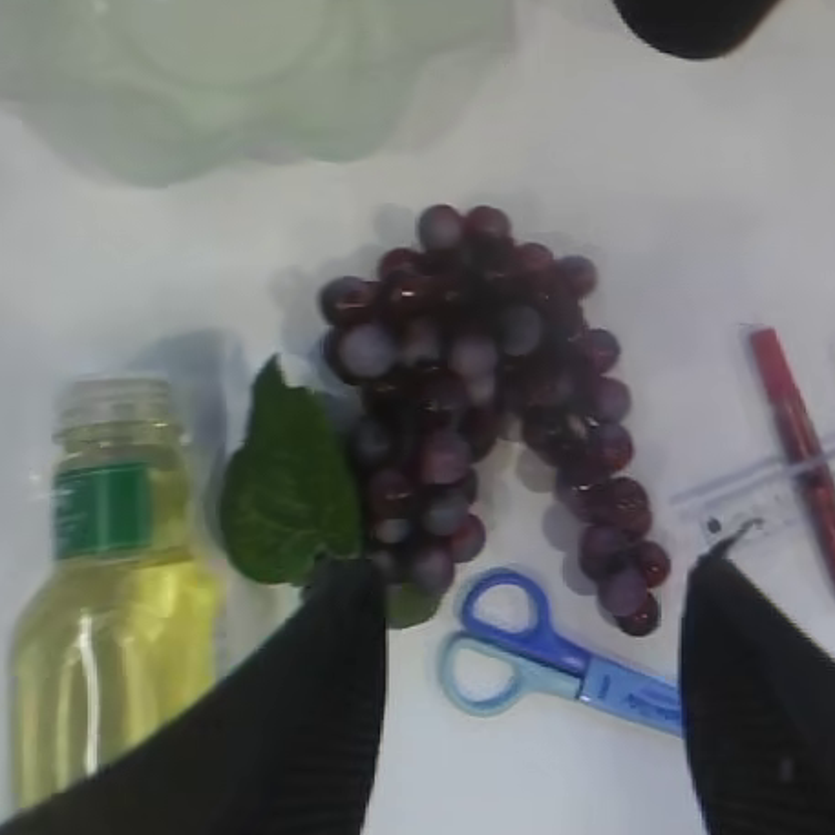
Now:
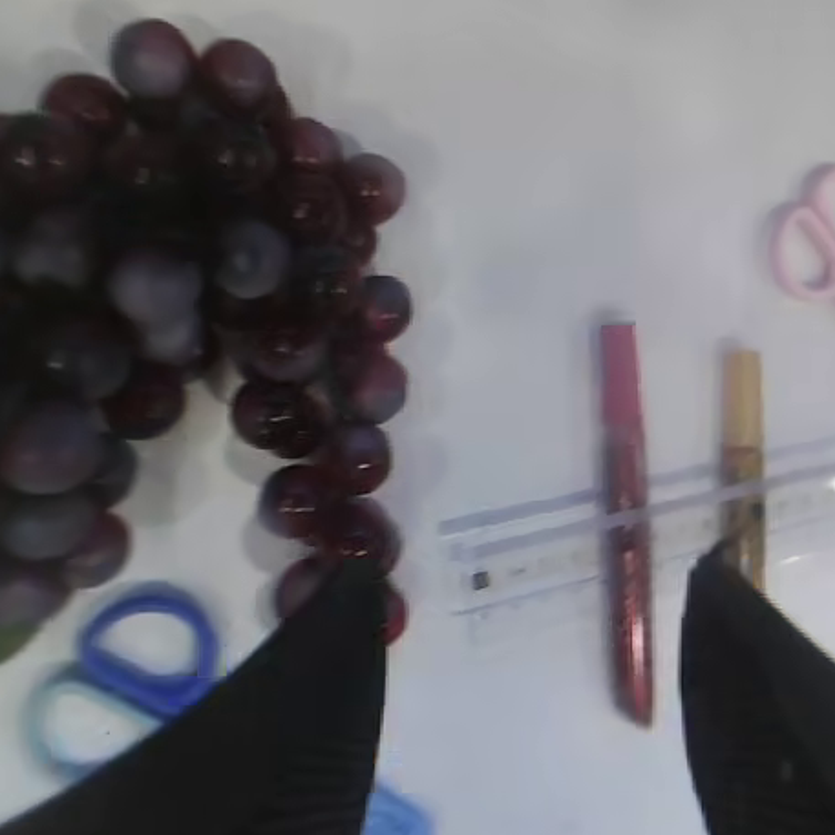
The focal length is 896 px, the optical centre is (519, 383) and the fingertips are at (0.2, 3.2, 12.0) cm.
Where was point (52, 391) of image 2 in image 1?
[432, 425]
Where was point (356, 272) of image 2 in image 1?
[581, 328]
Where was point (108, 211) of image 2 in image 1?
[439, 316]
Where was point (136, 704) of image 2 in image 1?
[507, 648]
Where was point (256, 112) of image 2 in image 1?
[500, 245]
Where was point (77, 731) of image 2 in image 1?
[470, 675]
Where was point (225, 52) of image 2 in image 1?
[479, 214]
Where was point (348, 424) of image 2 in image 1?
[598, 428]
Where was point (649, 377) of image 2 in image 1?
[795, 363]
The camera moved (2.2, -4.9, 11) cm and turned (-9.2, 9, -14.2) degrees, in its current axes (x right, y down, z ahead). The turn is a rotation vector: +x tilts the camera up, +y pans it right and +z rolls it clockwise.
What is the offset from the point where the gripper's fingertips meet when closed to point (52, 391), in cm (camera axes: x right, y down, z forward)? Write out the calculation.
Match in image 1: (432, 425)
Lens distortion: small
With the camera's turn undone = (432, 425) rotated by (9.2, -9, 14.2) degrees = (297, 240)
Parallax in x = 297 − 52 = 245 px
Pixels from centre = 297 − 519 = -222 px
Depth = (focal length × move right − pixels from centre × move ahead) / parallax = (896 × 2.2 − (-222) × 11) / 245 = (1971.2 − (-2442)) / 245 = 4413.2 / 245 = 18.0 cm
Right of the camera = (x − centre x) × depth / focal length = (52 − 519) × 18.0 / 896 = -9.4 cm
Down from the camera = (y − centre y) × depth / focal length = (391 − 383) × 18.0 / 896 = 0.2 cm
Offset = (right, down, depth) − fingertips = (-9.4, 0.2, 18.0) − (0.2, 3.2, 12.0) = (-9.6, -3.0, 6.0) cm
Between the fingers? no
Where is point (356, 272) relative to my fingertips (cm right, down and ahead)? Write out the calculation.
Match in image 1: (581, 328)
Lens distortion: small
With the camera's turn undone = (581, 328) rotated by (9.2, -9, 14.2) degrees = (471, 182)
Parallax in x = 471 − 356 = 115 px
Pixels from centre = 471 − 519 = -48 px
Depth = (focal length × move right − pixels from centre × move ahead) / parallax = (896 × 2.2 − (-48) × 11) / 115 = (1971.2 − (-528)) / 115 = 2499.2 / 115 = 21.7 cm
Right of the camera = (x − centre x) × depth / focal length = (356 − 519) × 21.7 / 896 = -3.9 cm
Down from the camera = (y − centre y) × depth / focal length = (272 − 383) × 21.7 / 896 = -2.7 cm
Offset = (right, down, depth) − fingertips = (-3.9, -2.7, 21.7) − (0.2, 3.2, 12.0) = (-4.1, -5.9, 9.7) cm
Between the fingers? no
